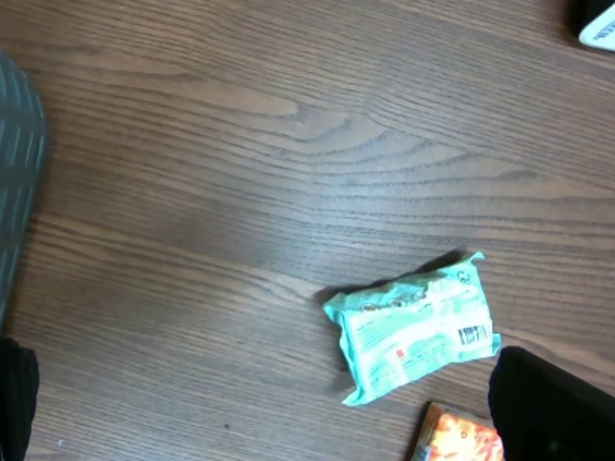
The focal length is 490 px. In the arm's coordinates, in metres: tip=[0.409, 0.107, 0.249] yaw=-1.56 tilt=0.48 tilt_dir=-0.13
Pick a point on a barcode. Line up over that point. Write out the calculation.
Barcode: pixel (473, 334)
Going straight down, the gripper lands at: (232, 247)
Offset right in the picture ≈ 0.170 m
Offset up in the picture ≈ -0.060 m
Picture right, in the arm's axes = (cos(yaw), sin(yaw)) = (cos(-1.56), sin(-1.56)) = (0.011, -1.000)
Picture up, in the arm's axes = (-sin(yaw), cos(yaw)) = (1.000, 0.011)
Move = offset right * picture right + offset up * picture up = 0.170 * (0.011, -1.000) + (-0.060) * (1.000, 0.011) = (-0.058, -0.171) m
New position = tip + move = (0.409, 0.107) + (-0.058, -0.171) = (0.351, -0.064) m
Length of the move = sqrt((-0.058)^2 + (-0.171)^2) = 0.181 m
Lined up already (within 0.02 m)? 0.181 >= 0.02, so no
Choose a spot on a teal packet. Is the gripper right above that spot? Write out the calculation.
Teal packet: pixel (416, 321)
Going straight down, the gripper lands at: (232, 247)
Offset right in the picture ≈ 0.126 m
Offset up in the picture ≈ -0.048 m
Picture right, in the arm's axes = (cos(yaw), sin(yaw)) = (cos(-1.56), sin(-1.56)) = (0.011, -1.000)
Picture up, in the arm's axes = (-sin(yaw), cos(yaw)) = (1.000, 0.011)
Move = offset right * picture right + offset up * picture up = 0.126 * (0.011, -1.000) + (-0.048) * (1.000, 0.011) = (-0.047, -0.127) m
New position = tip + move = (0.409, 0.107) + (-0.047, -0.127) = (0.362, -0.020) m
Length of the move = sqrt((-0.047)^2 + (-0.127)^2) = 0.135 m
Lined up (within 0.02 m)? 0.135 >= 0.02, so no
